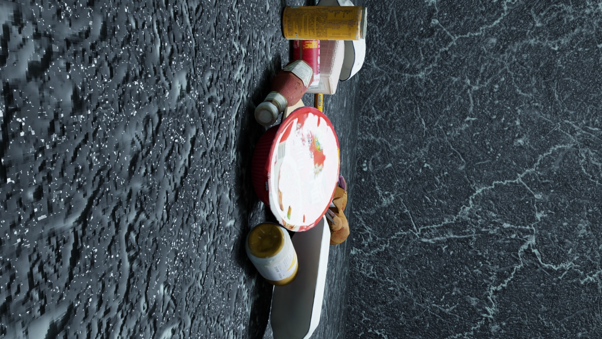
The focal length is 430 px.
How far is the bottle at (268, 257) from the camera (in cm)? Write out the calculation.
Edge pixels: (272, 222), (272, 284)
Actual span ≈ 10.0 cm
Span in the image = 284 − 222 = 62 px
Distance = focal length × actual span ÷ span in the image = 430 × 10.0 ÷ 62 = 69.4 cm
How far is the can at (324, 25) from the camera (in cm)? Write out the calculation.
Edge pixels: (282, 21), (366, 21)
Actual span ≈ 15.0 cm
Span in the image = 366 − 282 = 84 px
Distance = focal length × actual span ÷ span in the image = 430 × 15.0 ÷ 84 = 76.8 cm
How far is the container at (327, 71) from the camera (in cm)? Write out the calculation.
Edge pixels: (334, 40), (320, 93)
Actual span ≈ 11.9 cm
Span in the image = √((334 − 320)² + (93 − 40)²) = 55 px
Distance = focal length × actual span ÷ span in the image = 430 × 11.9 ÷ 55 = 93.0 cm
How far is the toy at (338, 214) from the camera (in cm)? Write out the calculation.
Edge pixels: (339, 175), (343, 241)
Actual span ≈ 18.5 cm
Span in the image = √((343 − 339)² + (241 − 175)²) = 66 px
Distance = focal length × actual span ÷ span in the image = 430 × 18.5 ÷ 66 = 120.5 cm
